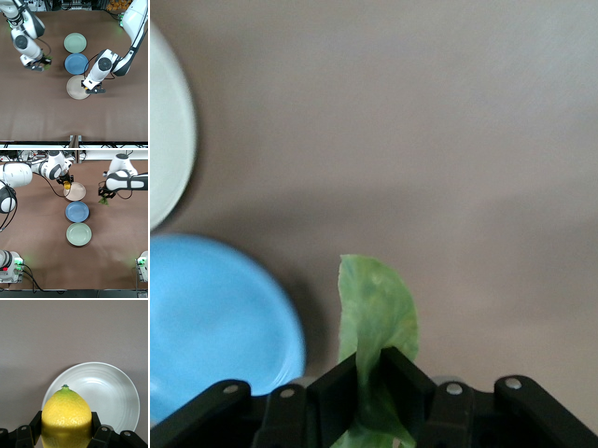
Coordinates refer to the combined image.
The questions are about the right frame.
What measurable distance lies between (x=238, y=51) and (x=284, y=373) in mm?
273

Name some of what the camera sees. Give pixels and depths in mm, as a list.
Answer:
- lettuce [376, 313]: 141 mm
- blue plate [189, 327]: 346 mm

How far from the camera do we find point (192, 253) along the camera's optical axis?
31.4 centimetres

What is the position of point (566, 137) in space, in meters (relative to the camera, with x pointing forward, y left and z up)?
(0.252, -0.140, 0.064)

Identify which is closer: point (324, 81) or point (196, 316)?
point (324, 81)

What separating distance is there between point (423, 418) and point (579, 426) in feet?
0.127

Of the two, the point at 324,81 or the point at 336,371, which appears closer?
the point at 336,371

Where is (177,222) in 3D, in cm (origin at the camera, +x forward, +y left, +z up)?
(31.7, 16.5, 0.1)

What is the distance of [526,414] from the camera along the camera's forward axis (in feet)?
0.300

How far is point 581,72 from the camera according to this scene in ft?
0.785

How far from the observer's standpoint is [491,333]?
303 millimetres

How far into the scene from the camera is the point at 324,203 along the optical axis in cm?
29.4

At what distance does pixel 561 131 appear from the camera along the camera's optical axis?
25.2cm

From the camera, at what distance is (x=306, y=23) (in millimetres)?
260

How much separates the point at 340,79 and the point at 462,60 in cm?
8.9

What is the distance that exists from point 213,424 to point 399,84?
0.232 m

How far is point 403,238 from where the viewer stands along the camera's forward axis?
0.292 m

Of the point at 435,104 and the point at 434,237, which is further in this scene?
the point at 434,237
